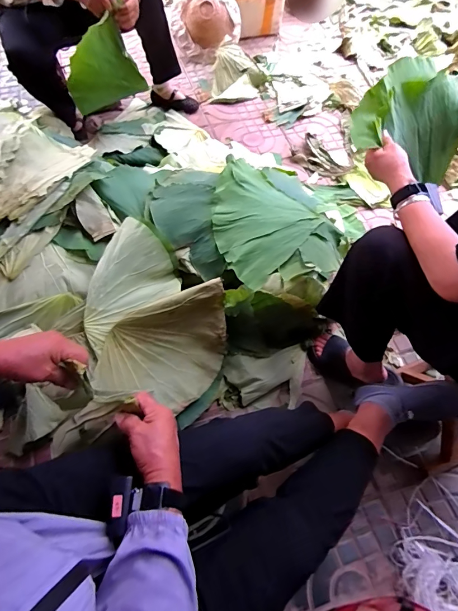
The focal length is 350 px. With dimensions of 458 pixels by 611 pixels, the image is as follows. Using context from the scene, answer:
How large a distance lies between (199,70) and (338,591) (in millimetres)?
2139

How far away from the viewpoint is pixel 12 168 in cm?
94.0

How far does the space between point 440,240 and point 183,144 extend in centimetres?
111.0

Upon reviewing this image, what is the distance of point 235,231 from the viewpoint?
37.79 inches

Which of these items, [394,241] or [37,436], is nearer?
[394,241]

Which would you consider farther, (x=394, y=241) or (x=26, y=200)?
(x=26, y=200)

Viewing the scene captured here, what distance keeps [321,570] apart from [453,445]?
17.37 inches

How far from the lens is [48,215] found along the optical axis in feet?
3.070

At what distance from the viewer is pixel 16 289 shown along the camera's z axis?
88.5 centimetres

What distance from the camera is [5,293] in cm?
88.2

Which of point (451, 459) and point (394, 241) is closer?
point (394, 241)

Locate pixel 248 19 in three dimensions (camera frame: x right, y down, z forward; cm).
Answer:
(10.5, -155.9, 187.1)

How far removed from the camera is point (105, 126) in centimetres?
148.9

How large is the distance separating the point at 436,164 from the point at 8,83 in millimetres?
1920

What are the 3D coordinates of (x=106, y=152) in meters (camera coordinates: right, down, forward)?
(-0.464, -0.579, 1.301)

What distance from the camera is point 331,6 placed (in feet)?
7.210

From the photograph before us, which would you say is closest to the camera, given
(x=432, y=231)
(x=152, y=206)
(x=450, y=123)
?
(x=432, y=231)

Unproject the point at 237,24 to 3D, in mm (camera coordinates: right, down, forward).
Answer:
(45, -1451, 1772)

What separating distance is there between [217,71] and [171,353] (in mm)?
1467

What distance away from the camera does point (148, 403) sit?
0.534m

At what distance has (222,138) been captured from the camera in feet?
4.958

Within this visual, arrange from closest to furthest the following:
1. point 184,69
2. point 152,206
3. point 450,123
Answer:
1. point 450,123
2. point 152,206
3. point 184,69

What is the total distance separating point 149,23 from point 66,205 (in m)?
0.951
